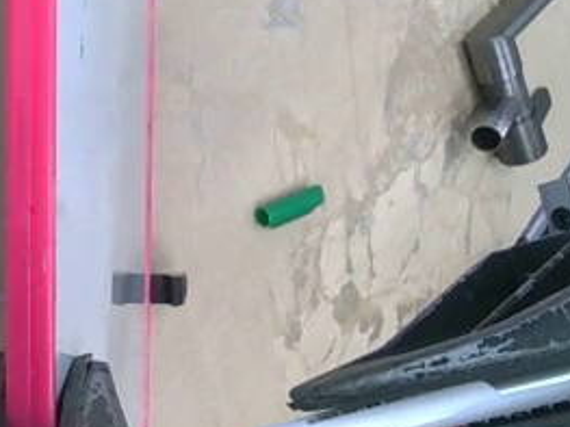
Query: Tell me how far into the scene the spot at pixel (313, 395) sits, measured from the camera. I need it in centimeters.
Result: approx. 19.1 cm
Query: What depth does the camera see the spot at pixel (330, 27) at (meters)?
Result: approx. 0.516 m
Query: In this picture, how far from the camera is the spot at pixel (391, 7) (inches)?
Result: approx. 21.8 in
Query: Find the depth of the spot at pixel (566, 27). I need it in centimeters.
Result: approx. 69.4 cm
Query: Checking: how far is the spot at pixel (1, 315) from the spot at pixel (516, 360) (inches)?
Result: approx. 9.7 in
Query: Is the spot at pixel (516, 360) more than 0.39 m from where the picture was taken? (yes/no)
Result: no
